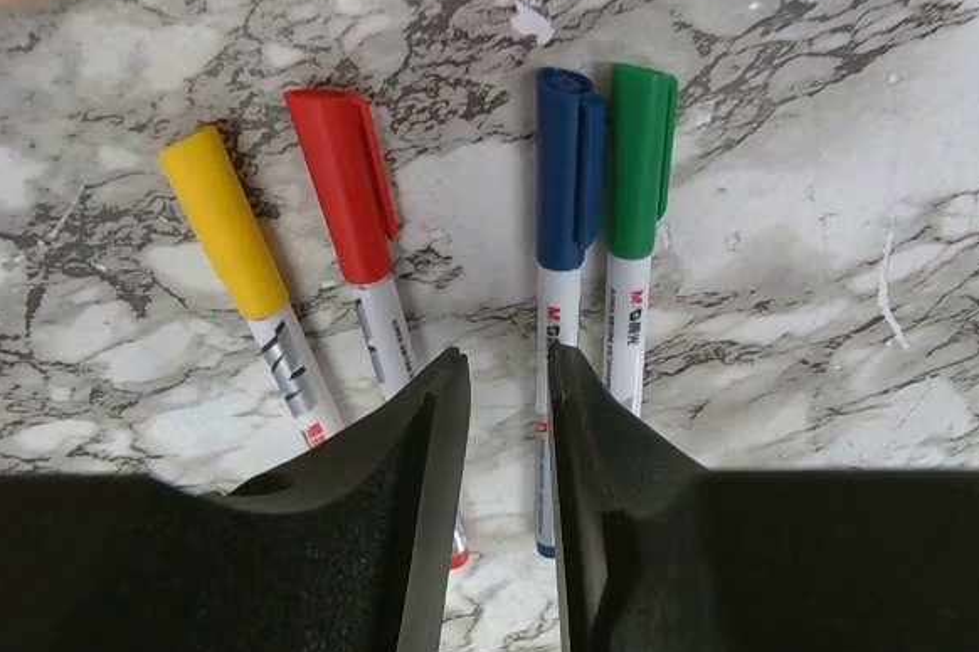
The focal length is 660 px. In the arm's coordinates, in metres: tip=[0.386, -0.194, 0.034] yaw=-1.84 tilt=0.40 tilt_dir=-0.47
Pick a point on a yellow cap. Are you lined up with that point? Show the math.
Yellow cap: pixel (199, 168)
Going straight down, the gripper lands at: (504, 322)
Gap right in the image ≈ -0.058 m
Gap up in the image ≈ 0.046 m
Image right, in the arm's axes = (cos(yaw), sin(yaw)) = (cos(-1.84), sin(-1.84)) = (-0.266, -0.964)
Image up, in the arm's axes = (-sin(yaw), cos(yaw)) = (0.964, -0.266)
Move = gap right * image right + gap up * image up = -0.058 * (-0.266, -0.964) + 0.046 * (0.964, -0.266) = (0.060, 0.044) m
New position = tip + move = (0.386, -0.194) + (0.060, 0.044) = (0.446, -0.150) m
Distance to move = sqrt(0.060^2 + 0.044^2) = 0.074 m
Lined up (within 0.02 m)? 0.074 >= 0.02, so no
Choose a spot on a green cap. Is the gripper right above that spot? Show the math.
Green cap: pixel (643, 93)
Going straight down, the gripper lands at: (504, 322)
Gap right in the image ≈ 0.027 m
Gap up in the image ≈ 0.059 m
Image right, in the arm's axes = (cos(yaw), sin(yaw)) = (cos(-1.84), sin(-1.84)) = (-0.266, -0.964)
Image up, in the arm's axes = (-sin(yaw), cos(yaw)) = (0.964, -0.266)
Move = gap right * image right + gap up * image up = 0.027 * (-0.266, -0.964) + 0.059 * (0.964, -0.266) = (0.050, -0.042) m
New position = tip + move = (0.386, -0.194) + (0.050, -0.042) = (0.436, -0.236) m
Distance to move = sqrt(0.050^2 + (-0.042)^2) = 0.065 m
Lined up (within 0.02 m)? 0.065 >= 0.02, so no
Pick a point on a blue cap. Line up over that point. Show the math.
Blue cap: pixel (572, 113)
Going straight down, the gripper lands at: (504, 322)
Gap right in the image ≈ 0.014 m
Gap up in the image ≈ 0.056 m
Image right, in the arm's axes = (cos(yaw), sin(yaw)) = (cos(-1.84), sin(-1.84)) = (-0.266, -0.964)
Image up, in the arm's axes = (-sin(yaw), cos(yaw)) = (0.964, -0.266)
Move = gap right * image right + gap up * image up = 0.014 * (-0.266, -0.964) + 0.056 * (0.964, -0.266) = (0.050, -0.028) m
New position = tip + move = (0.386, -0.194) + (0.050, -0.028) = (0.436, -0.222) m
Distance to move = sqrt(0.050^2 + (-0.028)^2) = 0.057 m
Lined up before moving (within 0.02 m)? 0.057 >= 0.02, so no
